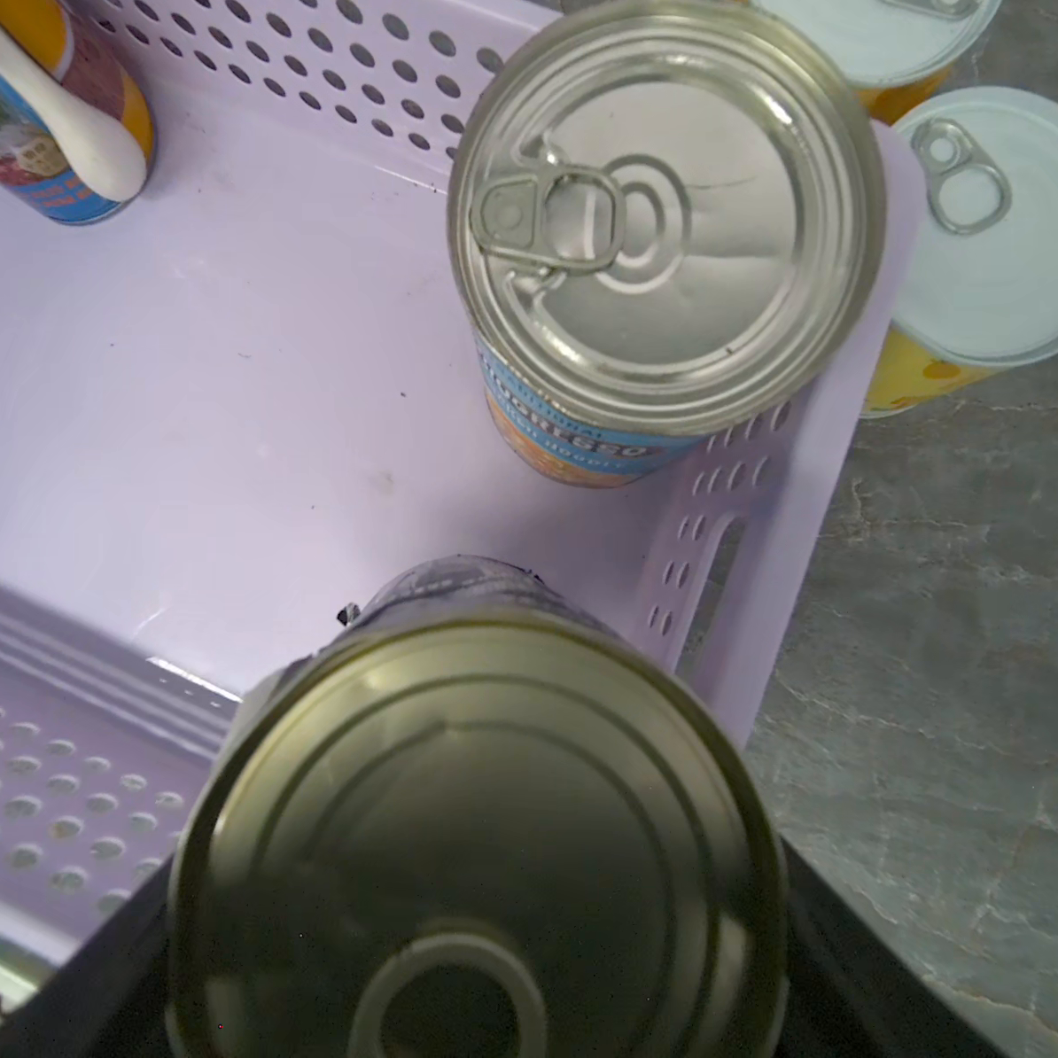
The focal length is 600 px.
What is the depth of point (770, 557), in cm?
14.2
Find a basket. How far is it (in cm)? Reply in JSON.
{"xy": [37, 472], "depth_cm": 23.9}
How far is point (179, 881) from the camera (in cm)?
6.9
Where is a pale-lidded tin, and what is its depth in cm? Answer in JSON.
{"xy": [669, 184], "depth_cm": 11.5}
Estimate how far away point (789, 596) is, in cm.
14.1
